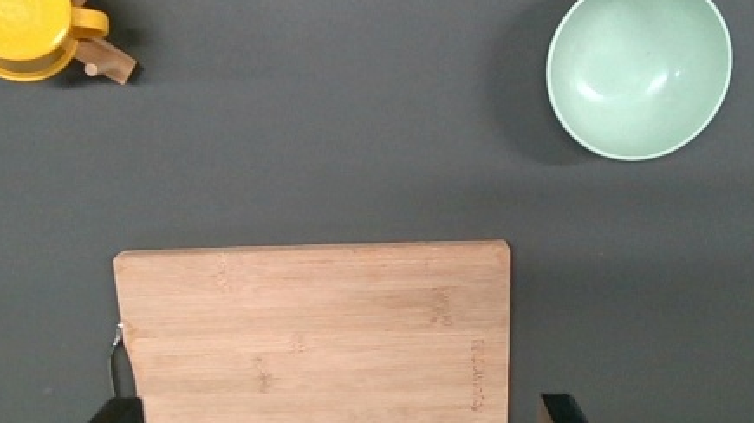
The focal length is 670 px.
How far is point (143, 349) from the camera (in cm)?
57.8
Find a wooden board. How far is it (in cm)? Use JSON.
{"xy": [305, 371], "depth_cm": 58.3}
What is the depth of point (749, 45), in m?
0.53
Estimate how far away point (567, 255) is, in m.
0.57
